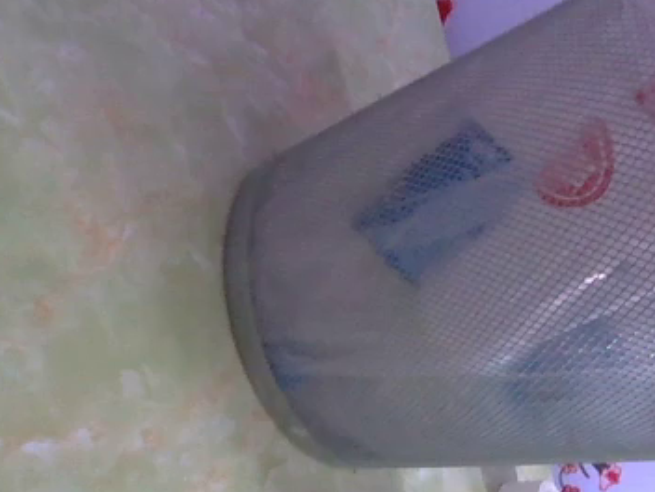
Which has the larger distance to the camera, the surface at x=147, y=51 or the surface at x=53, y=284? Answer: The surface at x=147, y=51.
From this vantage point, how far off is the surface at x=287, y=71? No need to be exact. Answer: 0.53 meters.
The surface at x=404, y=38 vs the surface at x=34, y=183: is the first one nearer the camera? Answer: No.
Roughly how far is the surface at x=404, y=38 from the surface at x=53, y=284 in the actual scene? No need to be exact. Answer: 0.50 meters.
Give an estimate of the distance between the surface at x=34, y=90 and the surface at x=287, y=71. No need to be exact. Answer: 0.23 meters.
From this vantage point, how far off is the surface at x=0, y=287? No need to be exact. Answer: 0.29 meters.
